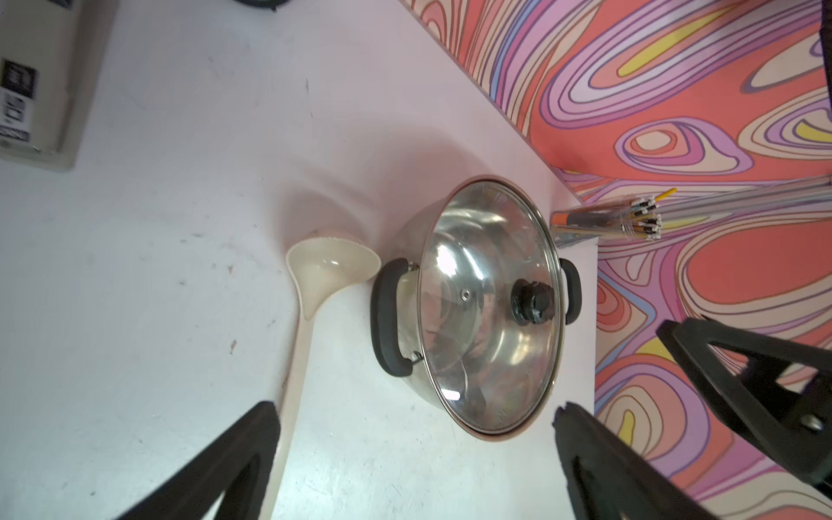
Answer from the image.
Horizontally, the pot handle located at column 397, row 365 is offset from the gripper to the left.
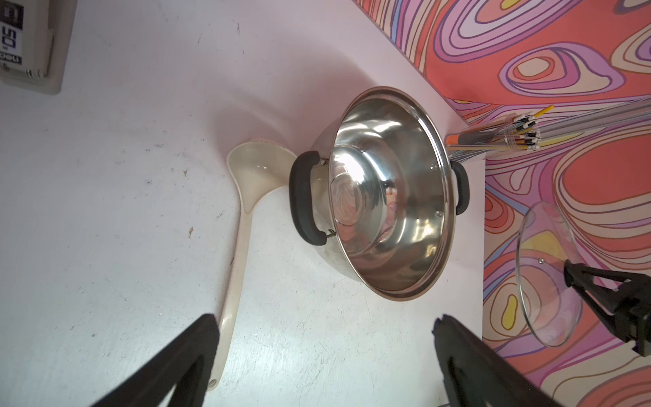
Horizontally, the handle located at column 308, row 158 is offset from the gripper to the left.
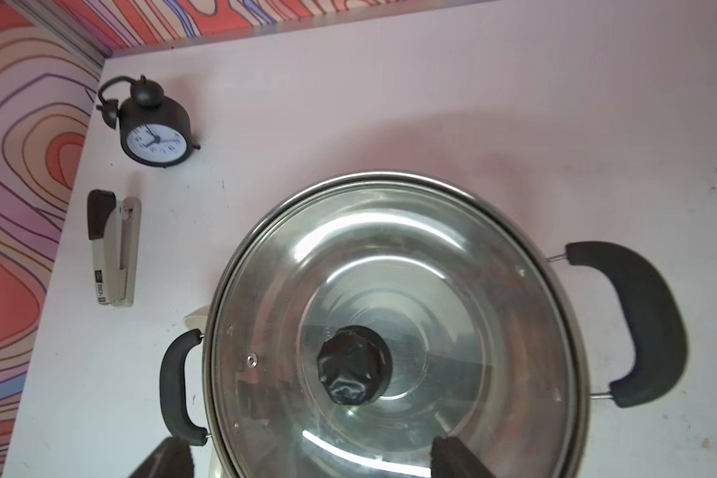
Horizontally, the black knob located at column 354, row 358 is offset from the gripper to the right.
